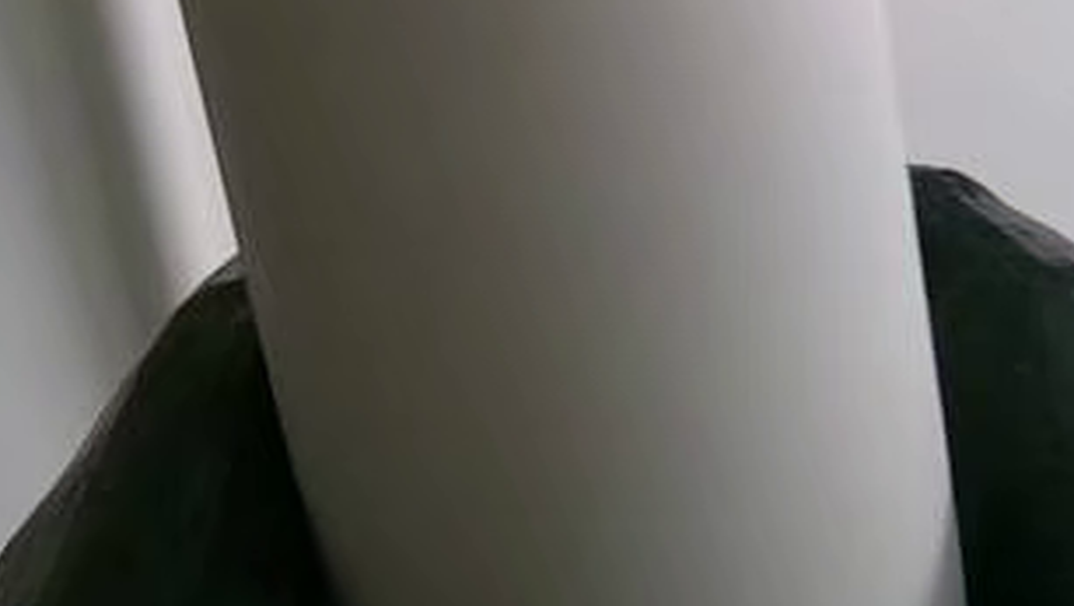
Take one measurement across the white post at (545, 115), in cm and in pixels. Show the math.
True size ≈ 3.2 cm
Endpoints: (228, 165), (888, 63)
Size in the image = √((888 − 228)² + (165 − 63)²) = 668 px
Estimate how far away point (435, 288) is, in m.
0.061
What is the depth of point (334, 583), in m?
0.069
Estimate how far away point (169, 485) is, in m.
0.067
